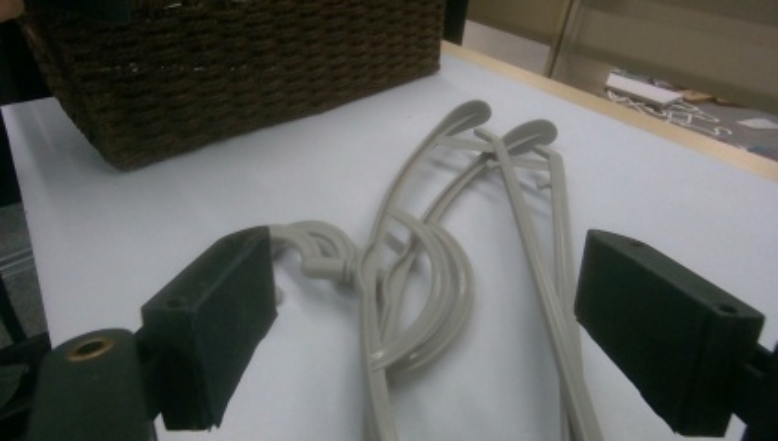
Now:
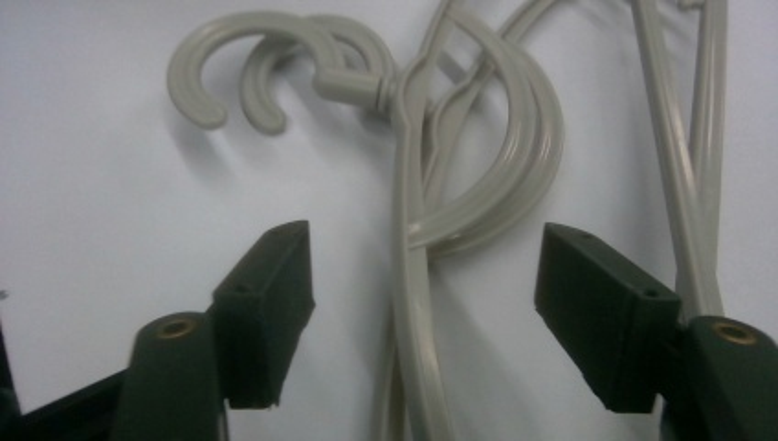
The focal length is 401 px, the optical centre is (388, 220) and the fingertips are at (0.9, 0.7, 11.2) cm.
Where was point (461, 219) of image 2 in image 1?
[410, 342]
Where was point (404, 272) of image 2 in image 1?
[370, 387]
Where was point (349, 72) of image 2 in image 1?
[324, 259]
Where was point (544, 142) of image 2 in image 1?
[461, 284]
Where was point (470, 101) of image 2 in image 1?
[409, 266]
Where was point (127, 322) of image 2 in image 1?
out of view
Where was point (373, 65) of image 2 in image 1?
[340, 251]
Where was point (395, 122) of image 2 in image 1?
[357, 287]
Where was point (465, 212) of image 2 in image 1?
[411, 340]
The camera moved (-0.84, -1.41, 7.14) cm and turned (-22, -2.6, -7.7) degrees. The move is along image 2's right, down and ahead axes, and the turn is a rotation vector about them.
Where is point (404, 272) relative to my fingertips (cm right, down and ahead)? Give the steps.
In image 1: (370, 387)
Lens distortion: small
With the camera's turn undone = (370, 387) rotated by (22, 2.6, 7.7) degrees = (378, 222)
Shift in y = 222 − 272 = -50 px
Pixels from centre = 222 − 220 = 2 px
Depth = (focal length × move down − pixels from centre × move ahead) ÷ shift = (401 × (-1.41) − 2 × 7.14) ÷ (-50) = (-565.41 − 14.28) ÷ (-50) = -579.69 ÷ (-50) = 11.6 cm
Right of the camera = (x − centre x) × depth ÷ focal length = (404 − 388) × 11.6 ÷ 401 = 0.5 cm
Down from the camera = (y − centre y) × depth ÷ focal length = (272 − 220) × 11.6 ÷ 401 = 1.5 cm
Offset = (right, down, depth) − fingertips = (0.5, 1.5, 11.6) − (0.9, 0.7, 11.2) = (-0.4, 0.8, 0.4) cm
Between the fingers? yes
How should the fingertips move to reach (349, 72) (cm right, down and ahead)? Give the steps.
In image 1: (324, 259)
Lens distortion: small
With the camera's turn undone = (324, 259) rotated by (22, 2.6, 7.7) degrees = (346, 94)
Shift in y = 94 − 72 = 22 px
Pixels from centre = 94 − 220 = -126 px
Depth = (focal length × move down − pixels from centre × move ahead) ÷ shift = (401 × (-1.41) − (-126) × 7.14) ÷ 22 = (-565.41 − (-899.64)) ÷ 22 = 334.23 ÷ 22 = 15.2 cm
Right of the camera = (x − centre x) × depth ÷ focal length = (349 − 388) × 15.2 ÷ 401 = -1.5 cm
Down from the camera = (y − centre y) × depth ÷ focal length = (72 − 220) × 15.2 ÷ 401 = -5.6 cm
Offset = (right, down, depth) − fingertips = (-1.5, -5.6, 15.2) − (0.9, 0.7, 11.2) = (-2.4, -6.3, 4.0) cm
Between the fingers? no
